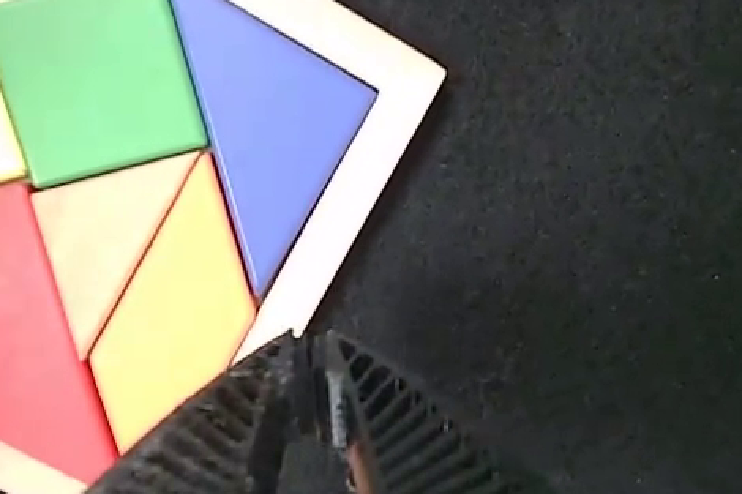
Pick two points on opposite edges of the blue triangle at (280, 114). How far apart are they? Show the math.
True size ≈ 3.6 cm
Edges: (209, 135), (373, 88)
Size in the image = sqrt((373 - 209)^2 + (135 - 88)^2) = 171 px
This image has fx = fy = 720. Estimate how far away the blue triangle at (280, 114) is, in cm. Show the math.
Distance from the camera = focal length * true size / size in the image = 720 * 3.6 / 171 = 15.2 cm
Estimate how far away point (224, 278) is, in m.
0.156
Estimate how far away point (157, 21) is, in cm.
15.0
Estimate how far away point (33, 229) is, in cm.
15.4
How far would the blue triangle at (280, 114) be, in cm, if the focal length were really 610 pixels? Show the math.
Distance from the camera = focal length * true size / size in the image = 610 * 3.6 / 171 = 12.8 cm
